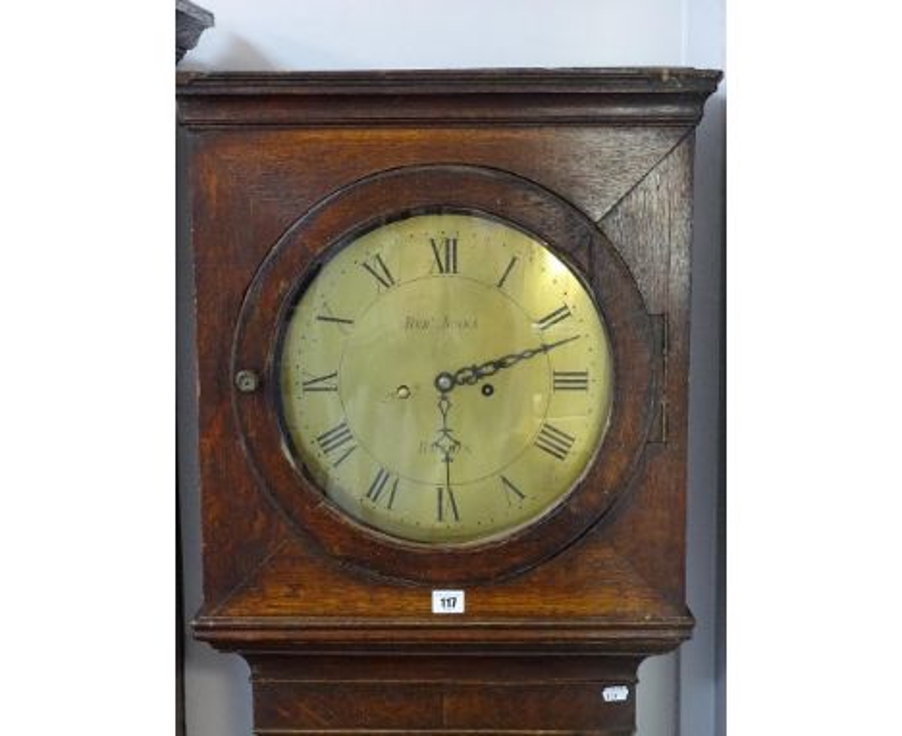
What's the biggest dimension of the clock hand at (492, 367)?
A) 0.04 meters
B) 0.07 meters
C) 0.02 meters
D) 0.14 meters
D
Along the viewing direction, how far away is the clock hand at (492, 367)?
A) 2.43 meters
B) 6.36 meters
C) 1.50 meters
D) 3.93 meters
C
